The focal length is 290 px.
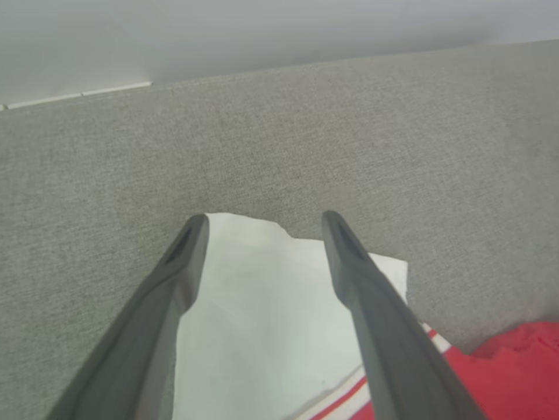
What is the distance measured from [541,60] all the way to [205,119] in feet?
1.188

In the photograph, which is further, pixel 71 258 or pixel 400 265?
pixel 400 265

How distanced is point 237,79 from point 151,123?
7.1 cm

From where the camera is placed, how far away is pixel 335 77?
0.230 m

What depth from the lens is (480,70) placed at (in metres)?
0.270

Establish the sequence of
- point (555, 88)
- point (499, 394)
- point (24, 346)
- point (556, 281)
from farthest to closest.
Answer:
point (555, 88)
point (556, 281)
point (499, 394)
point (24, 346)

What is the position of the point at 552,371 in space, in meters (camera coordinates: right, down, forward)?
(0.189, 0.112, 0.189)

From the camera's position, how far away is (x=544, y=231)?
0.231 meters

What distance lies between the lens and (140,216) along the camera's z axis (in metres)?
0.169

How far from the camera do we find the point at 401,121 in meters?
0.230

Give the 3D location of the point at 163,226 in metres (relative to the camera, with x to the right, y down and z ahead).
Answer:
(-0.069, 0.010, 0.170)

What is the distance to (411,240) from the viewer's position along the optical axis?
200 millimetres

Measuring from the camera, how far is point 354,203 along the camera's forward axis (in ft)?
0.650

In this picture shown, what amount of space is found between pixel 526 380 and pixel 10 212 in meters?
0.340

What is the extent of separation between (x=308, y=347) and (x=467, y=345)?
0.370ft

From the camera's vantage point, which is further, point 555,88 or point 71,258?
point 555,88

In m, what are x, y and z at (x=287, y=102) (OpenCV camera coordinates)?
(0.006, -0.082, 0.214)

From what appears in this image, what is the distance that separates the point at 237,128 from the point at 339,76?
101 millimetres

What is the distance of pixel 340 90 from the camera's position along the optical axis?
227 millimetres

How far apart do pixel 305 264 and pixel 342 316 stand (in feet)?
0.124

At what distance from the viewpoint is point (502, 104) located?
0.265 m

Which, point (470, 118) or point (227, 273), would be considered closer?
point (227, 273)

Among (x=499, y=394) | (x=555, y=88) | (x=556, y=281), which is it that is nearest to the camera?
(x=499, y=394)
